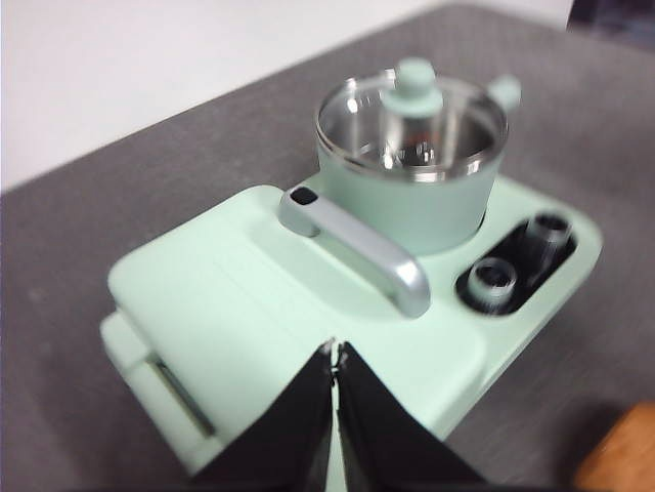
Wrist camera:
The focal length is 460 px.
What's the depth to point x=181, y=260?
(A) 135.6cm (B) 262.4cm (C) 70.1cm (D) 36.2cm
D
Give me the depth of point x=60, y=89.
(A) 56.7cm (B) 28.8cm (C) 7.4cm (D) 14.6cm
A
As seen in the photo, which lies farther from the camera: point x=34, y=321 or point x=415, y=406?
(A) point x=34, y=321 (B) point x=415, y=406
A
is the camera less than 40cm away from point x=631, y=99
(A) Yes (B) No
B
Estimate the distance that separates point x=34, y=321 and point x=60, y=89.
(A) 29.6cm (B) 19.5cm
A
Along the viewing direction, how far away is point x=150, y=341?
(A) 21.0cm (B) 32.0cm
B
Report the depth value at point x=312, y=462.
(A) 79.8cm (B) 8.6cm (C) 18.0cm (D) 37.9cm
B
